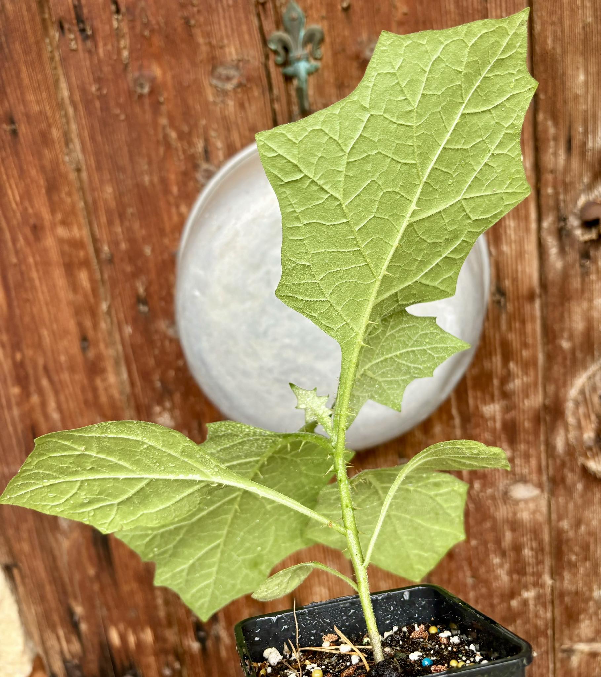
Operator: Would a 10 cm slot accommodate the green lobed leaf @ (400, 182) widthwise?
1: No
2: Yes
Robot: 2: Yes
Operator: What is the true length of the hairy stem @ (352, 521), not its size in pixels?
1: 9.8 cm
2: 6.3 cm
Robot: 1: 9.8 cm
Operator: What length does the green lobed leaf @ (400, 182) have?
1: 14.6 cm
2: 5.8 cm
3: 9.2 cm
Robot: 1: 14.6 cm
Operator: How much jaw opening does the tiny emerging leaf @ (313, 407) require?
Robot: 1.1 cm
